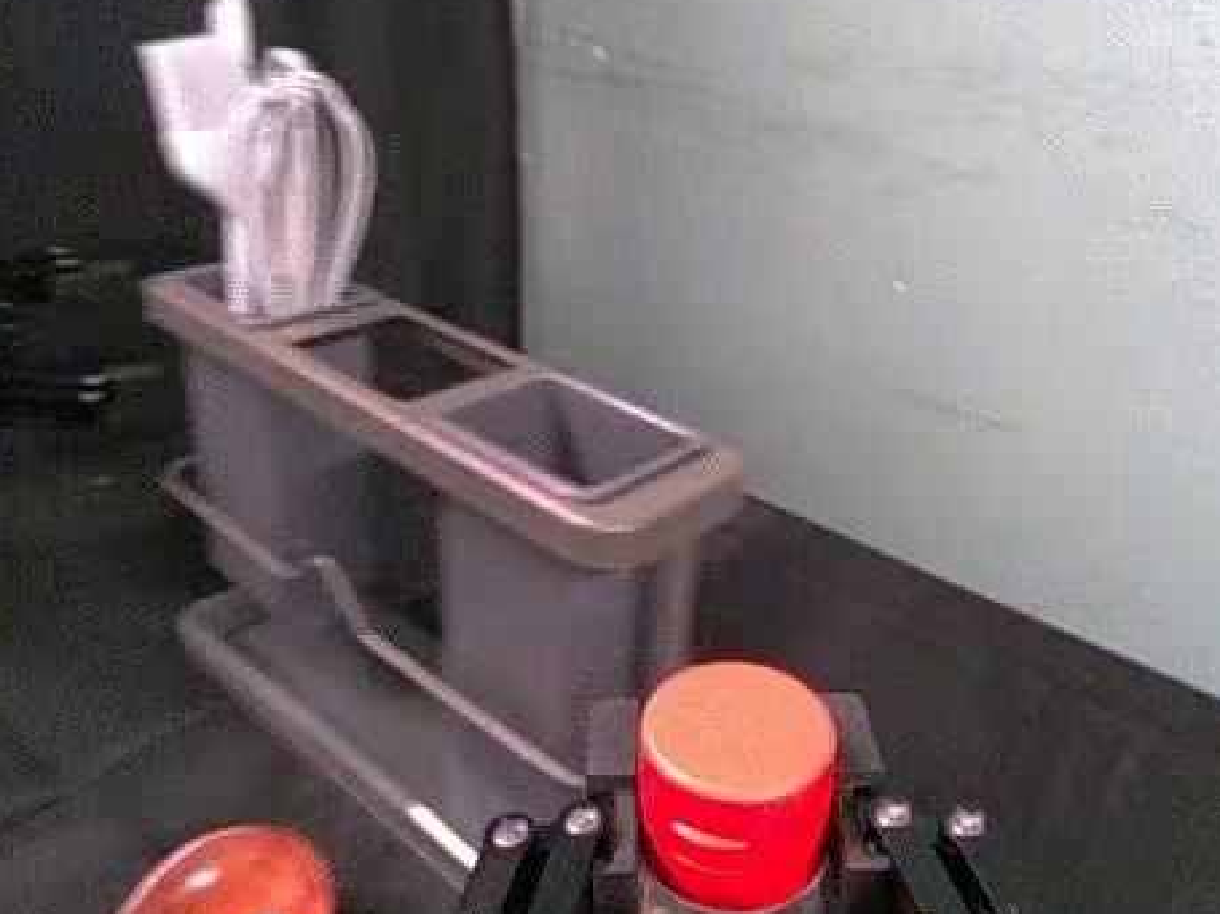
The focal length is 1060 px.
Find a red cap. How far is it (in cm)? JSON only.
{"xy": [736, 784], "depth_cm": 12.4}
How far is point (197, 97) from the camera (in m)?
0.355
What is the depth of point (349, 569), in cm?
41.6
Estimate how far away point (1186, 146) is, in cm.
68.2
